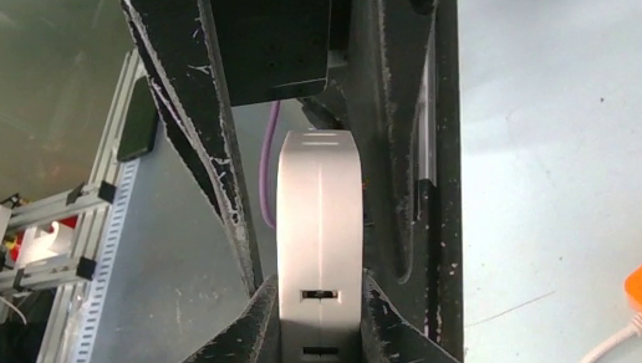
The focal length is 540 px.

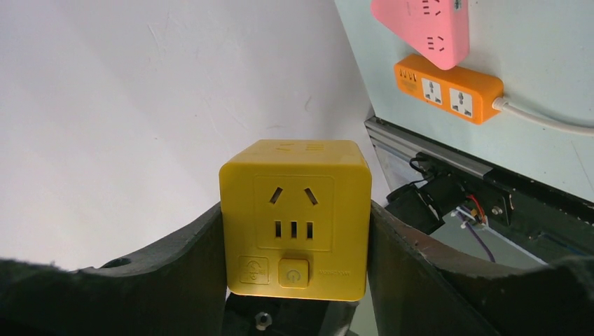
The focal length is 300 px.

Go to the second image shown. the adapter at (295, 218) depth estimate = 4.7 in.
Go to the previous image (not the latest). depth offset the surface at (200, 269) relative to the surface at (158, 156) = -6.2 in.
